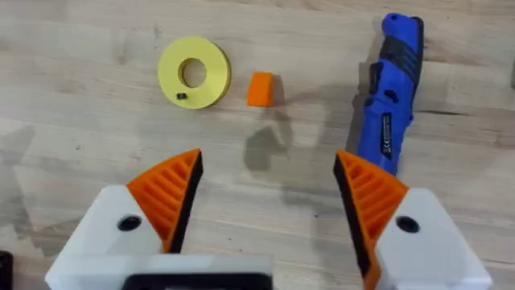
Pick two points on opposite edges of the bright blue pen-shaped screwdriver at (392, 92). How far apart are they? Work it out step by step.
True size: about 5.0 cm
Edge pixels: (369, 86), (414, 98)
Size in pixels = sqrt((414 - 369)^2 + (98 - 86)^2) = 47 px
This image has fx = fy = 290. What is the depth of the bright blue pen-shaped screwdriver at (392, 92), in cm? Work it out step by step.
Depth = focal length * true size / size in pixels = 290 * 5.0 / 47 = 30.9 cm
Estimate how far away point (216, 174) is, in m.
0.39
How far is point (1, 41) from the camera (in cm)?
40.4
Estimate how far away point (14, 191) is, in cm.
42.4
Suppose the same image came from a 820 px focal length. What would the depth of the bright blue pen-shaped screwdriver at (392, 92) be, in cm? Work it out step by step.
Depth = focal length * true size / size in pixels = 820 * 5.0 / 47 = 87.2 cm
